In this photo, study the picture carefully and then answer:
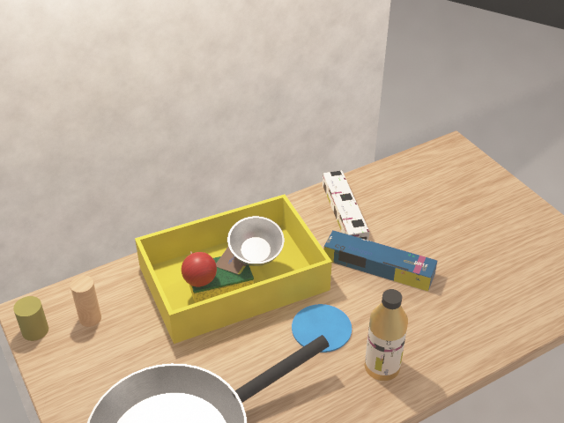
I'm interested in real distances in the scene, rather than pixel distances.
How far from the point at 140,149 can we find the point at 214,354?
1.989 feet

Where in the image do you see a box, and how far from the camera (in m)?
(381,260), 1.426 m

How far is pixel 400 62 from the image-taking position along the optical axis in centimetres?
363.6

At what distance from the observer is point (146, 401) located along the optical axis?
1.24 meters

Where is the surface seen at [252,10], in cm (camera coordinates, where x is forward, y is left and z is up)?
(167.2, 6.3, 43.3)

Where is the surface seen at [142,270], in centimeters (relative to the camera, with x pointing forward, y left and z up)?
(144.2, 25.9, -10.9)

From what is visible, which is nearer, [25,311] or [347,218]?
[25,311]

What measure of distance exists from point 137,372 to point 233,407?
0.17 metres

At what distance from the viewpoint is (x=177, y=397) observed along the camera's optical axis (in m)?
1.24

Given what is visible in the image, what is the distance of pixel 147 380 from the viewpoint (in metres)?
1.24

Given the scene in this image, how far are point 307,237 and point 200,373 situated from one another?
1.103ft

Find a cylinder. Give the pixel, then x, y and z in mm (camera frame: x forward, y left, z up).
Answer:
[31,318], at (1298, 418, -179)

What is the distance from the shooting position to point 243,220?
1.42 m

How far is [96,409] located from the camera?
1182 millimetres

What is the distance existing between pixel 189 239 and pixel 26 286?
0.55 meters

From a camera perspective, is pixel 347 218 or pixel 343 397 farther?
pixel 347 218

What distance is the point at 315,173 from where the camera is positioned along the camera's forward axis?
2.09 metres

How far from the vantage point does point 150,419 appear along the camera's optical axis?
3.984ft

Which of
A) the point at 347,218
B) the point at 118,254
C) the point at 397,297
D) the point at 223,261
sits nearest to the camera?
the point at 397,297
